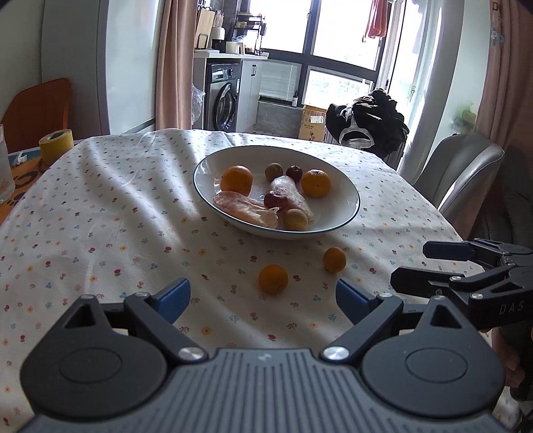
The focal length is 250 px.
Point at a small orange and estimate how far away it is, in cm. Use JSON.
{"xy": [315, 181], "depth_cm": 32.3}
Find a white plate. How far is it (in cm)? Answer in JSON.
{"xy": [335, 209], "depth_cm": 30.5}
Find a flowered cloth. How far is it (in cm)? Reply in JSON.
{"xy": [115, 221], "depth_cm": 25.2}
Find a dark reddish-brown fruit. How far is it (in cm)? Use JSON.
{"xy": [295, 172], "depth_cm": 35.4}
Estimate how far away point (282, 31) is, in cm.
218.3
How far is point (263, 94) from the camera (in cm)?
265.7
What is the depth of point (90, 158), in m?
0.353
